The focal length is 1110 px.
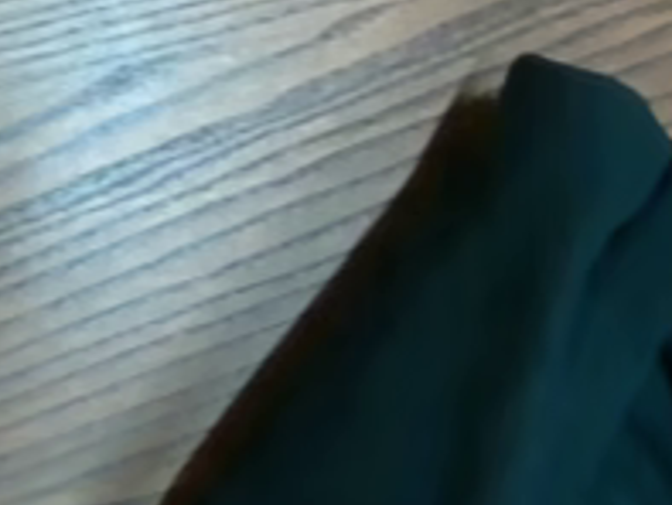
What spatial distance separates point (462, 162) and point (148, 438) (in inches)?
4.88

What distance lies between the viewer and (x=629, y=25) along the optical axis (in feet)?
1.227

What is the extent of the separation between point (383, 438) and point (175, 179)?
0.330ft

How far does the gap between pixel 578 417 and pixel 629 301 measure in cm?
3.4

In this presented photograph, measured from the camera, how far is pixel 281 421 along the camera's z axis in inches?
12.24

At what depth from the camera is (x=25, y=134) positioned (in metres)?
0.316

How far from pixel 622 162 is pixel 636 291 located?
34 mm

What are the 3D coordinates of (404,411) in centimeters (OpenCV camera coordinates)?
(1.7, 4.1, 29.1)

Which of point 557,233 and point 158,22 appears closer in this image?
point 557,233

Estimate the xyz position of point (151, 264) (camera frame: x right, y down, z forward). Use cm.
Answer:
(-5.6, 0.4, 32.9)

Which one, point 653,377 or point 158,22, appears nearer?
point 653,377

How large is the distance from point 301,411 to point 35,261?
0.293 ft

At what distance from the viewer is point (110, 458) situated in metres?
0.327

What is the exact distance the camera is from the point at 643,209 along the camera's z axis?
30.5 cm

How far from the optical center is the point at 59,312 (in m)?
0.321

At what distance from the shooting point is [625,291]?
0.298 m

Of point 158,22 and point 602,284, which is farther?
point 158,22

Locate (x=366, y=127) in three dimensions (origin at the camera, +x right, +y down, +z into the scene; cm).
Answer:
(0.8, -3.8, 34.8)

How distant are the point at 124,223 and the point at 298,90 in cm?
6.7

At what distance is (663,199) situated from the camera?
30.9cm

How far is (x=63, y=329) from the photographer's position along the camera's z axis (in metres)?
0.322
